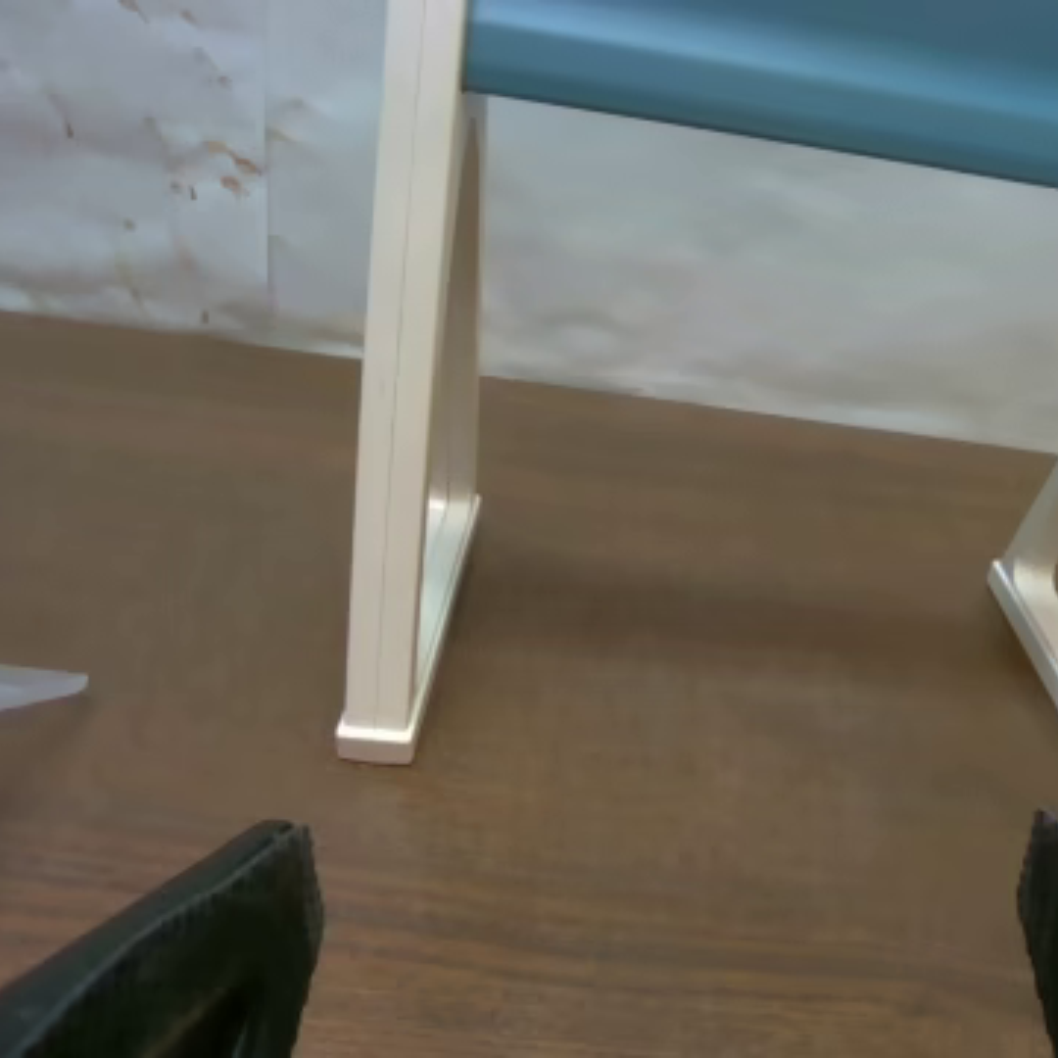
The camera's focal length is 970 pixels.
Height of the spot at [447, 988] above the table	0cm.
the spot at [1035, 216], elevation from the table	15cm.
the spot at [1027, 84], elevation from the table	24cm.
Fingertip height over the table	17cm.
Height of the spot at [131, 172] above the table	9cm.
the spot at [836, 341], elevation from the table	5cm.
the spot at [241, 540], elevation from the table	0cm.
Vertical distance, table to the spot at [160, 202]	8cm.
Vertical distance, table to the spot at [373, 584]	6cm.
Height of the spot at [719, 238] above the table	11cm.
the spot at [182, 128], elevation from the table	12cm.
